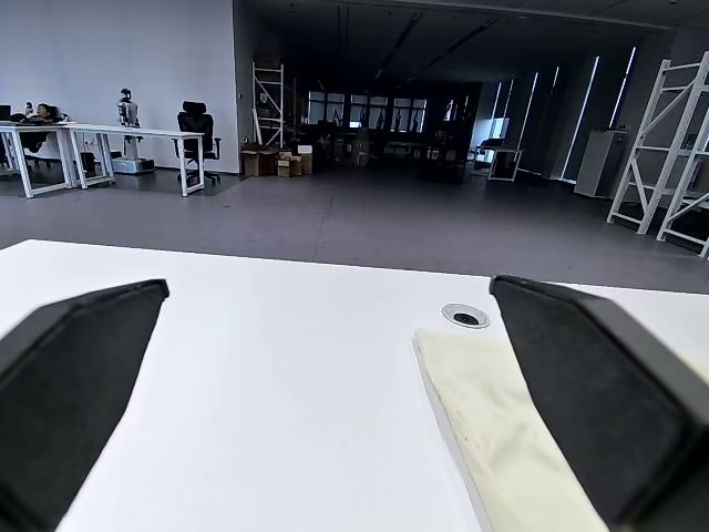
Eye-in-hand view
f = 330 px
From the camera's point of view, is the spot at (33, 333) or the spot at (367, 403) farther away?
The spot at (367, 403) is the farther one.
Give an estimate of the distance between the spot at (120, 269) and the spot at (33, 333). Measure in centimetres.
The distance is about 57.1 cm.
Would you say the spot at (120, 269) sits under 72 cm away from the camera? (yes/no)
yes
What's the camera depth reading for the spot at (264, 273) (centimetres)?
56.6 cm from the camera.
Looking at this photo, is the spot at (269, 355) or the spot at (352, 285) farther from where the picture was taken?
The spot at (352, 285), by depth.
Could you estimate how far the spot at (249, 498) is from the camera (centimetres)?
Maybe 22.0 cm.
